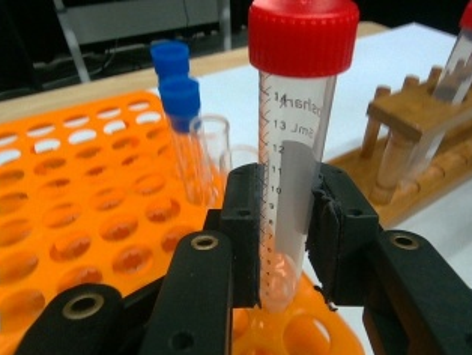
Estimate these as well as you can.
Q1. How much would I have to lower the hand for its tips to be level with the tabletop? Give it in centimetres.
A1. 9.4cm

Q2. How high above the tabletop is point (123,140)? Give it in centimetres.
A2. 4.7cm

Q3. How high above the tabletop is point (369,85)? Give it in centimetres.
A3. 0.0cm

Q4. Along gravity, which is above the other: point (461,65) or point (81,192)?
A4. Point (461,65)

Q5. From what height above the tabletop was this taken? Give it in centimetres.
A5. 17.4cm

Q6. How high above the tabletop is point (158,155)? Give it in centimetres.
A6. 4.8cm

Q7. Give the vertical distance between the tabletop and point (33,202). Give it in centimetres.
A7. 4.9cm

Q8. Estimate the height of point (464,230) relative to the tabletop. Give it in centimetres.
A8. 0.0cm

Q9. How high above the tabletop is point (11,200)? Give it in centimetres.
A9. 4.6cm

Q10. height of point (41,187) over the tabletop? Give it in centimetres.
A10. 4.8cm

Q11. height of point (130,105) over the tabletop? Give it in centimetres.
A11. 4.6cm

